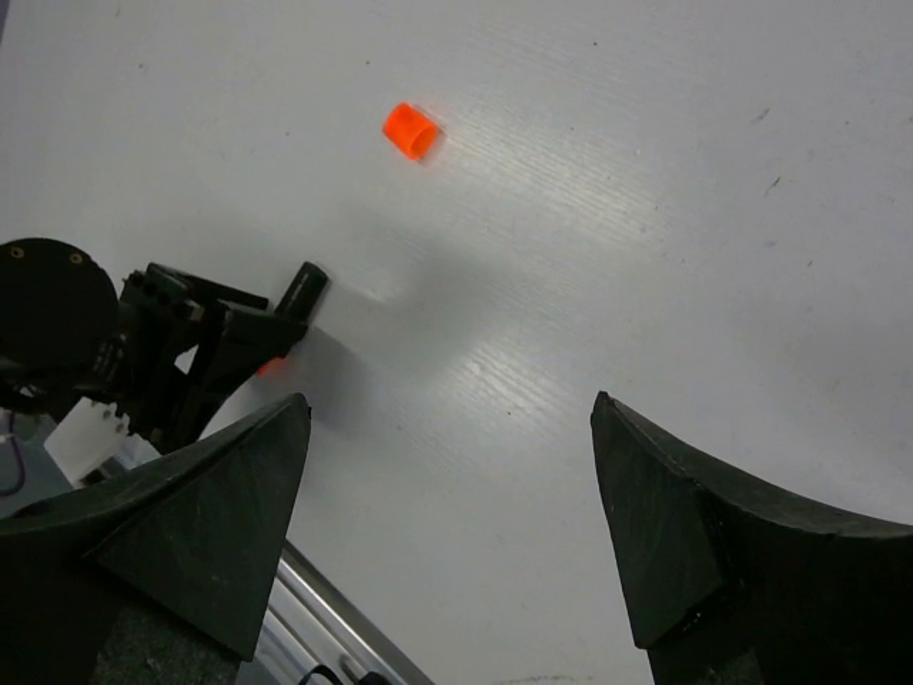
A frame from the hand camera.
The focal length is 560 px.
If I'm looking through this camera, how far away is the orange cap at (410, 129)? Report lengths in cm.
Approx. 36.8 centimeters

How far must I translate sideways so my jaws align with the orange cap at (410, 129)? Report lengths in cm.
Left by 3.5 centimeters

